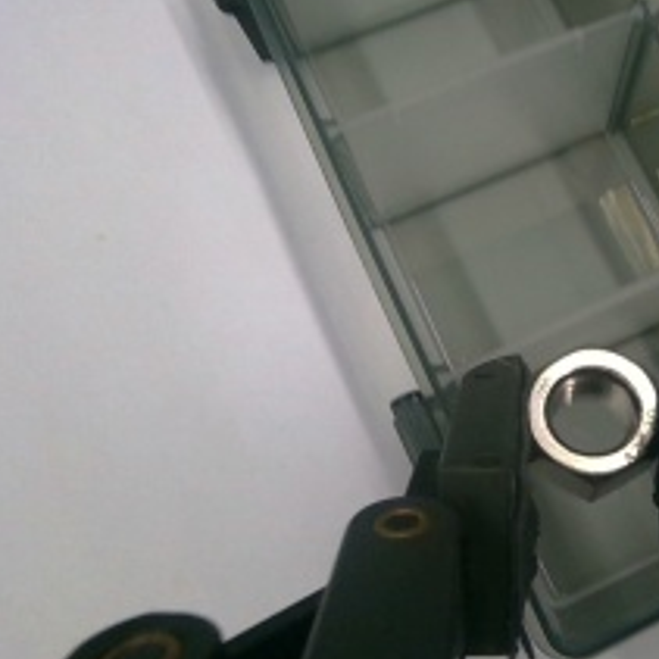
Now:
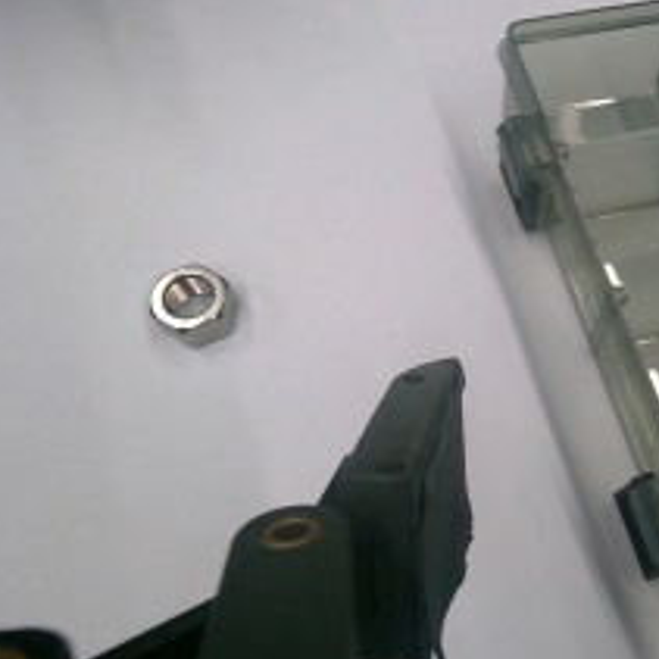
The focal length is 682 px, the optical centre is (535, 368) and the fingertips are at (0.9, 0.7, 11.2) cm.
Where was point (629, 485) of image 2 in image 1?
[405, 398]
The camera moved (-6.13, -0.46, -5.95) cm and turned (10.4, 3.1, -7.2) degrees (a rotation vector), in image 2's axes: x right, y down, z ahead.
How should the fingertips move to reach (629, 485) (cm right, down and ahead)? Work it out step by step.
Same point in image 1: (405, 398)
Lens distortion: small
Corrected for the turn = (405, 398) rotated by (-10.4, -3.1, 7.2) degrees = (352, 506)
Shift in x = 352 − 629 = -277 px
Pixels from centre = 352 − 535 = -183 px
Depth = (focal length × move right − pixels from centre × move ahead) ÷ shift = (682 × (-6.13) − (-183) × (-5.95)) ÷ (-277) = (-4180.66 − 1088.85) ÷ (-277) = -5269.51 ÷ (-277) = 19.0 cm
Right of the camera = (x − centre x) × depth ÷ focal length = (629 − 535) × 19.0 ÷ 682 = 2.6 cm
Down from the camera = (y − centre y) × depth ÷ focal length = (485 − 368) × 19.0 ÷ 682 = 3.3 cm
Offset = (right, down, depth) − fingertips = (2.6, 3.3, 19.0) − (0.9, 0.7, 11.2) = (1.7, 2.6, 7.8) cm
Is that point where the fingertips would close? no
